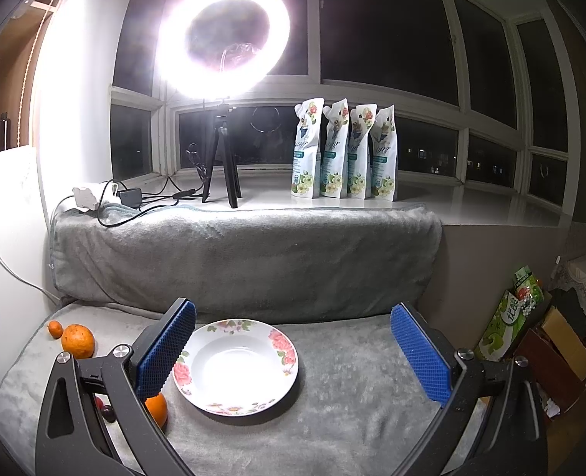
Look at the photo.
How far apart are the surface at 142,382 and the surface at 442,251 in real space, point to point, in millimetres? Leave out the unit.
478
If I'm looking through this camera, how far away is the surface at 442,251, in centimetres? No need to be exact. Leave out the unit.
39
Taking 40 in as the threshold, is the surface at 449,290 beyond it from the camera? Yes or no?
No
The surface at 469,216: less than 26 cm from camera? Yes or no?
No
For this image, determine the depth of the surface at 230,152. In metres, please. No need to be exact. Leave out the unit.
0.43
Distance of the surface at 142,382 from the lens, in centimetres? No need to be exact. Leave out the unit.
6
